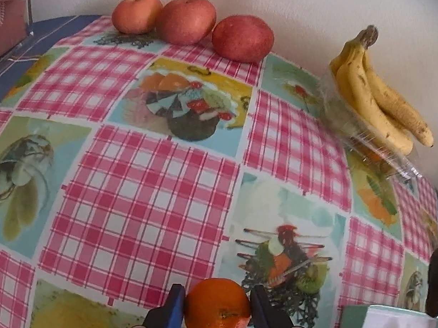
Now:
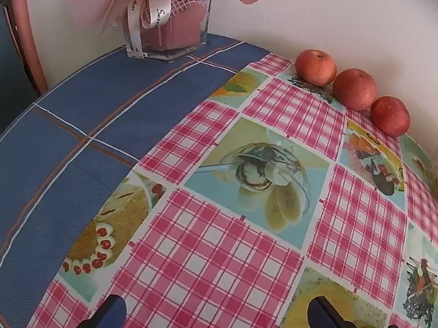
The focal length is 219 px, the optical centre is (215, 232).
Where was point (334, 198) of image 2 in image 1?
[85, 175]
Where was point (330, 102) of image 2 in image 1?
[142, 46]
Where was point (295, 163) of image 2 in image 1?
[45, 148]
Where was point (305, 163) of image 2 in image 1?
[57, 143]
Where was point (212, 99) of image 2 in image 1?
[0, 105]
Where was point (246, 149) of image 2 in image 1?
[4, 154]
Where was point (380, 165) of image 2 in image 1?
[194, 100]
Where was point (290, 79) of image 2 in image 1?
[98, 39]
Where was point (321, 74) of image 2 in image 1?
[135, 18]
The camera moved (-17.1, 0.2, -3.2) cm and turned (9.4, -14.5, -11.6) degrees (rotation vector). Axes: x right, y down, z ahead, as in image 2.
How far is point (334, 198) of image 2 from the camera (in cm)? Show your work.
Same point in image 1: (85, 175)
Lens distortion: too large to triangulate
Depth ≈ 19.5 cm
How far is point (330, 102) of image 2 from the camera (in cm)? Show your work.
Same point in image 1: (142, 46)
Lens distortion: too large to triangulate
Depth ≈ 26.3 cm
